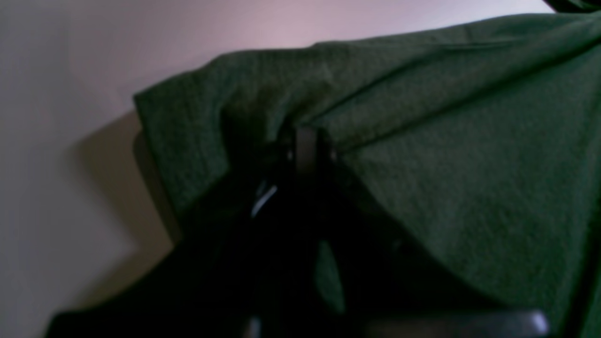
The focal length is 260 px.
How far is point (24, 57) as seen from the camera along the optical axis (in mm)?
108

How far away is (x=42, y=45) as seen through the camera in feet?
0.36

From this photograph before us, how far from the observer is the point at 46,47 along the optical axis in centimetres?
11.1

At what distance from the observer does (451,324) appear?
0.04 meters

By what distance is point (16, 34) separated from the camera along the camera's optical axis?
108 millimetres

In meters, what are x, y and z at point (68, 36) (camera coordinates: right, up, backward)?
(-0.108, 0.062, -0.114)

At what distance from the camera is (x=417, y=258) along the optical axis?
0.06 m

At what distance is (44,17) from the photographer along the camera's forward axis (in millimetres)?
113

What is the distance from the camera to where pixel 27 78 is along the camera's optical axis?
0.11 meters

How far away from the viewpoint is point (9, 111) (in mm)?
104
